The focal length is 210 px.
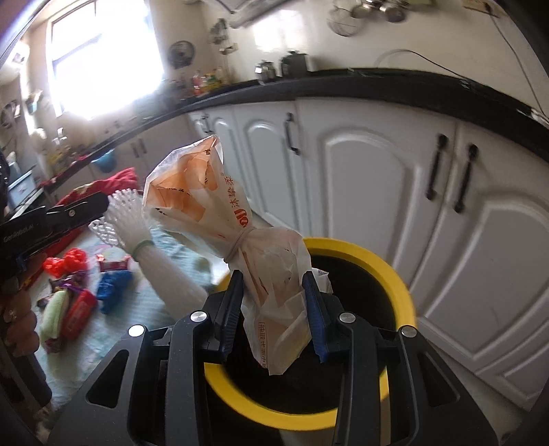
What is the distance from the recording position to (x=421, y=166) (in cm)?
30.5

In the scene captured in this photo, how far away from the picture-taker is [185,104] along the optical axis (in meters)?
1.47

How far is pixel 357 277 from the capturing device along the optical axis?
0.30 m

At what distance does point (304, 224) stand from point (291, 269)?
668 mm

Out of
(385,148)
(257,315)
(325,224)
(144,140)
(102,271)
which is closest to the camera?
(257,315)

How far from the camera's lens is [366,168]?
423mm

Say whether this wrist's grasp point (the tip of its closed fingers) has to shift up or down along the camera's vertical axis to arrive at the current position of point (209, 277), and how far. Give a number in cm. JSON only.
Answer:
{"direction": "down", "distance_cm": 3.5}

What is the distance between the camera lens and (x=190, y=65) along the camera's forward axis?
1.52 metres

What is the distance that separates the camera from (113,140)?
1.10 metres

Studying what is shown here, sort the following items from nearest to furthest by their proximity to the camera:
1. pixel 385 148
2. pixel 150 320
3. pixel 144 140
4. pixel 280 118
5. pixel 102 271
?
pixel 150 320, pixel 102 271, pixel 385 148, pixel 280 118, pixel 144 140

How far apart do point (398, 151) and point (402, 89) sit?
0.12 metres

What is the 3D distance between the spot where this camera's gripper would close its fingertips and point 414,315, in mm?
192

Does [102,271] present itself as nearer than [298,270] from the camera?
No

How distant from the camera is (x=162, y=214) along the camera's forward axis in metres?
0.12

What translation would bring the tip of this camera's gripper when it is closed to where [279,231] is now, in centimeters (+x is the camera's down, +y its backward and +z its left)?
(-3.2, -0.4, -0.3)

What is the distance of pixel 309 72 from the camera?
0.94 m

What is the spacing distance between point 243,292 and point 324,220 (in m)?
0.58

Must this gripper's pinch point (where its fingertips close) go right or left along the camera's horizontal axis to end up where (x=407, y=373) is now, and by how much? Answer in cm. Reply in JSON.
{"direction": "right", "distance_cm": 4.3}

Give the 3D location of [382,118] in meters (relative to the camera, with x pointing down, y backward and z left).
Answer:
(-0.202, -0.322, -0.207)

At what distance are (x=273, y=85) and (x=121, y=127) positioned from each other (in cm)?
179.1

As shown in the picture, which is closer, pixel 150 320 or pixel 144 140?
pixel 150 320

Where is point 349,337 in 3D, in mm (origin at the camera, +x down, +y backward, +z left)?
(42, -68, -29)

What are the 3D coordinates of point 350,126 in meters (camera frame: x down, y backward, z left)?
(-0.212, -0.395, -0.168)

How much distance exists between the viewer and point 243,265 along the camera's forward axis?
0.12m

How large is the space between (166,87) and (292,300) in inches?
85.50

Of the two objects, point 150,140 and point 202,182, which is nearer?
point 202,182
